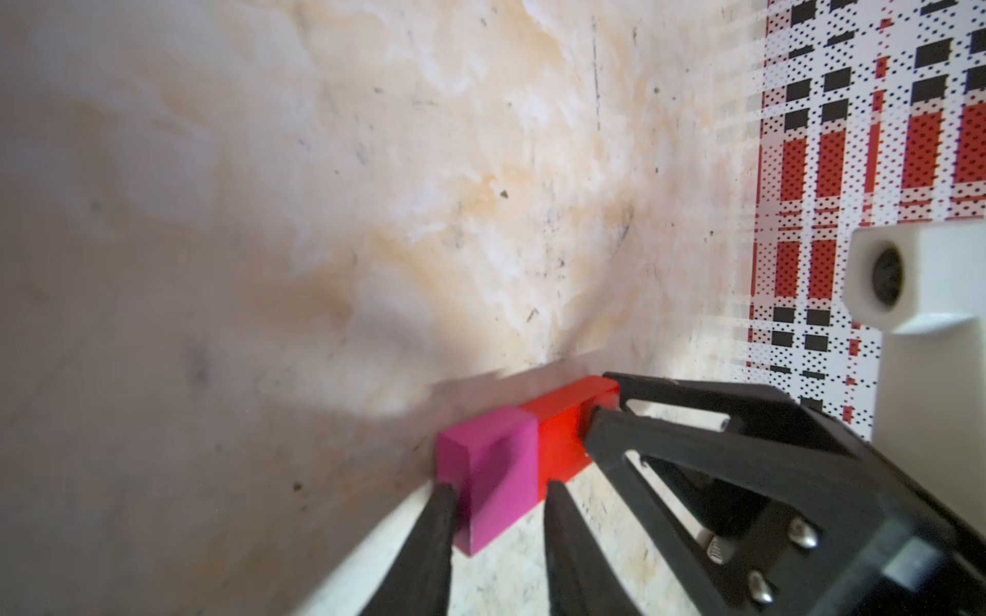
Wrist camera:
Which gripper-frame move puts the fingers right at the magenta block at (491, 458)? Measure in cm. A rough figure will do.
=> 0 cm left, 0 cm up, 1 cm forward.
